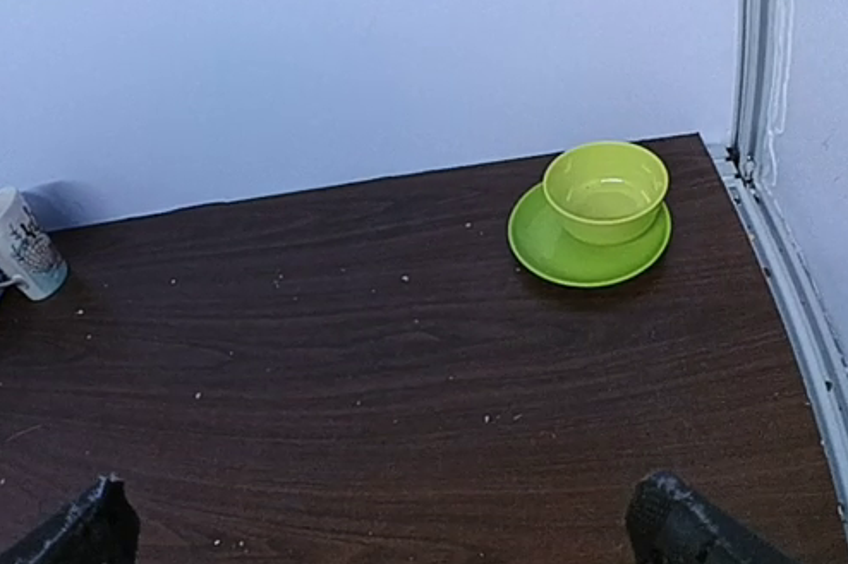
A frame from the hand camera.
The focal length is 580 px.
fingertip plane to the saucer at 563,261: 37.6 centimeters.
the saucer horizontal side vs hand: Right.
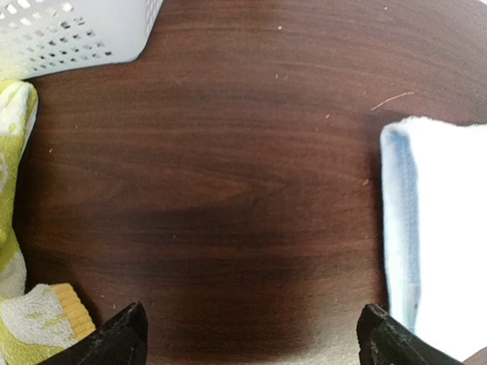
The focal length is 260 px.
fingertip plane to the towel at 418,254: 4.2 centimeters.
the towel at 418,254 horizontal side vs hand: Right.
